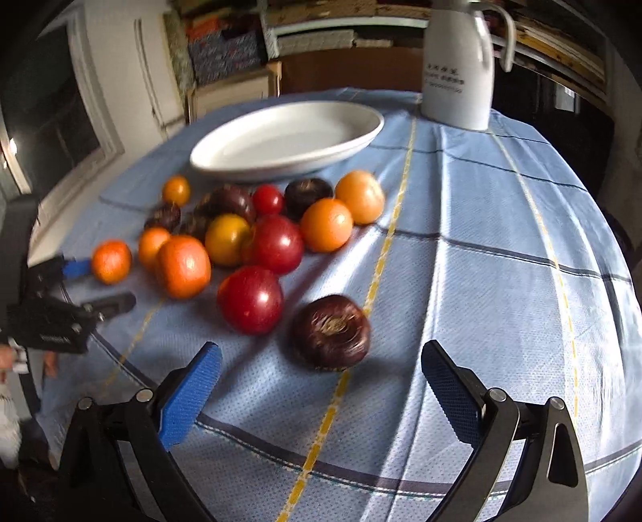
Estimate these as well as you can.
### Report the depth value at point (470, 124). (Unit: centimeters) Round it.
32 centimeters.

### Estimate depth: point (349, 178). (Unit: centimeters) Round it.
17 centimeters.

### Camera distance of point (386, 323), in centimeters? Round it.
14 centimeters.

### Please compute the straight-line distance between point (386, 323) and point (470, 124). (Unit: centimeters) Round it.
41 centimeters.

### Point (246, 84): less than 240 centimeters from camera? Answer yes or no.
Yes.

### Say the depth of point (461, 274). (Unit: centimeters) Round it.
15 centimeters.

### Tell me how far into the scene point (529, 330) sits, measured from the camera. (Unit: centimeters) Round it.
12 centimeters.

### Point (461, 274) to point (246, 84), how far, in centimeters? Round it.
141 centimeters.

